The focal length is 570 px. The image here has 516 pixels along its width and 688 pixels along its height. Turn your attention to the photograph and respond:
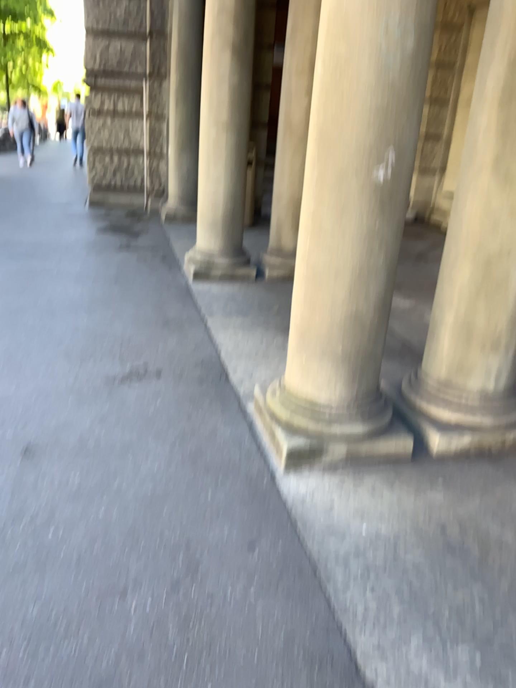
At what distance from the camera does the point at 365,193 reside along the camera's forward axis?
2.10 metres

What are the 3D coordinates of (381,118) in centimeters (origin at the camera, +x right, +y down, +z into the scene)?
(43, -78, 201)

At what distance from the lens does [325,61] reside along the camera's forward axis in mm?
2021

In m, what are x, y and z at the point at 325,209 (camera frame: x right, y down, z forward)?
(0.25, -0.50, 2.16)

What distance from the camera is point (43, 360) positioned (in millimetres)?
3354

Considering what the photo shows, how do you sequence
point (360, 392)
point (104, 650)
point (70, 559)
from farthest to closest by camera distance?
point (360, 392)
point (70, 559)
point (104, 650)

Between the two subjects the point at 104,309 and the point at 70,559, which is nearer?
the point at 70,559

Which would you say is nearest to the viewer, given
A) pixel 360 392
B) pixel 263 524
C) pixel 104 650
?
pixel 104 650

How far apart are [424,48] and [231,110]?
3.00m

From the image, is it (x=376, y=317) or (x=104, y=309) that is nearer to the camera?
(x=376, y=317)

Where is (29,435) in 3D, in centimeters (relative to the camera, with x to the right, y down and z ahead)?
(-104, 42, 260)

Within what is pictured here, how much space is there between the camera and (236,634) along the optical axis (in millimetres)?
1614

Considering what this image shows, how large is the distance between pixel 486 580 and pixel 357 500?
0.53 meters

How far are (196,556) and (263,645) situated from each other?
40 cm

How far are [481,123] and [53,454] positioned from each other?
2.21 m

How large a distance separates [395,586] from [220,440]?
103 centimetres

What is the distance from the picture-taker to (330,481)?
234cm

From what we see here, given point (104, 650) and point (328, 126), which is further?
point (328, 126)

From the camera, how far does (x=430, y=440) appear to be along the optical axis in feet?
8.38

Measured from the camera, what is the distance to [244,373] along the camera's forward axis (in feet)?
10.8

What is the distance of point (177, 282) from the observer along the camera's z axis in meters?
4.93

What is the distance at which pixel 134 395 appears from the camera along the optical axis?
2.98 meters

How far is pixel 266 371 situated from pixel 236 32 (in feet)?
9.62
